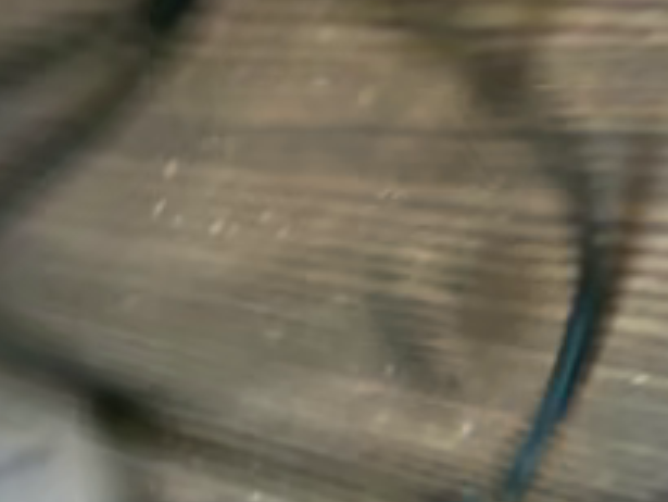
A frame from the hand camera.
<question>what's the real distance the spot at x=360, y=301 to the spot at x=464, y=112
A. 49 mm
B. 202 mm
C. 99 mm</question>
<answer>A. 49 mm</answer>
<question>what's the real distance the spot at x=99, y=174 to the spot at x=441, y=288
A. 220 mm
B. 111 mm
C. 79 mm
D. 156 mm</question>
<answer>B. 111 mm</answer>
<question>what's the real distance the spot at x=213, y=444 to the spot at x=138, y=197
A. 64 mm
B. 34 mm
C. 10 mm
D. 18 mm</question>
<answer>A. 64 mm</answer>
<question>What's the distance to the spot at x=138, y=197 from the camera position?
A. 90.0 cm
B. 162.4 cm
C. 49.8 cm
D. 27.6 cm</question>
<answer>D. 27.6 cm</answer>
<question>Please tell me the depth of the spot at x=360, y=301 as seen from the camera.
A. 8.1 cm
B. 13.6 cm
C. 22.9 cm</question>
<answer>C. 22.9 cm</answer>
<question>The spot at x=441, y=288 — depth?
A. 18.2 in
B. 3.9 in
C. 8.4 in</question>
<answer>C. 8.4 in</answer>
